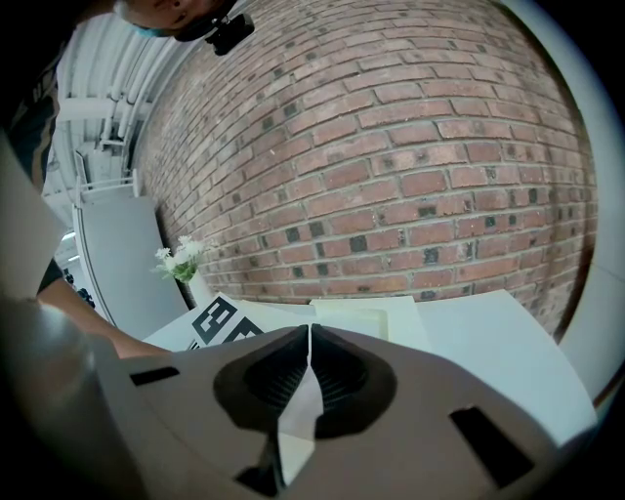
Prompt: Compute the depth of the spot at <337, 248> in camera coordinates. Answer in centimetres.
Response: 38.4 cm

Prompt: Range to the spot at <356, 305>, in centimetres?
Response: 30.8 cm

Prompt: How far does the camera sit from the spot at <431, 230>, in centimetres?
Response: 28.4 cm

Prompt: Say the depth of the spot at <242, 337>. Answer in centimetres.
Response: 13.3 cm

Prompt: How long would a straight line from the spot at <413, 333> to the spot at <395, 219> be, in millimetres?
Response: 241 mm

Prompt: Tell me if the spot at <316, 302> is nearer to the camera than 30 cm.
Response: no

